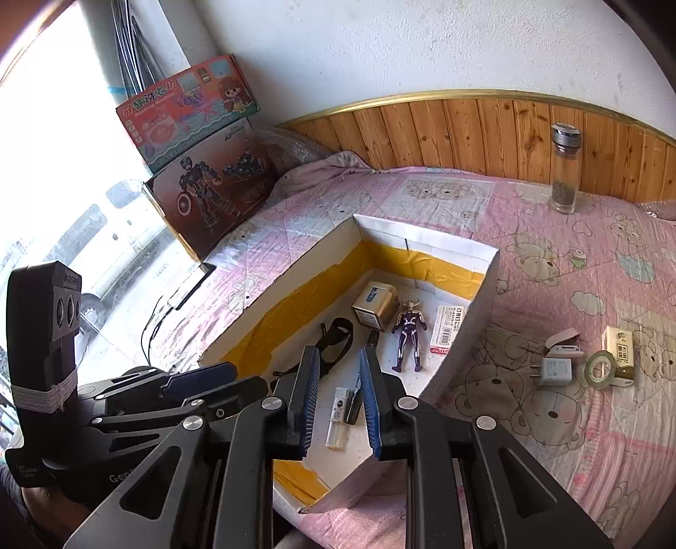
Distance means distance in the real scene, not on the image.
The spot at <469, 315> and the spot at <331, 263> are 0.220 meters apart.
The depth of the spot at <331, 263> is 0.380 meters.
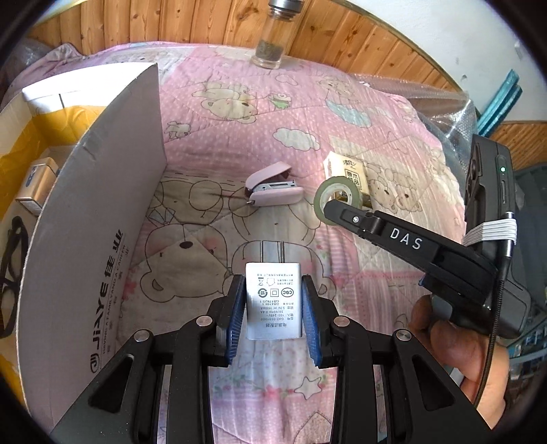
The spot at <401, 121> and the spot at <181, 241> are 0.544 meters apart.
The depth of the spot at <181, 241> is 0.170 meters.
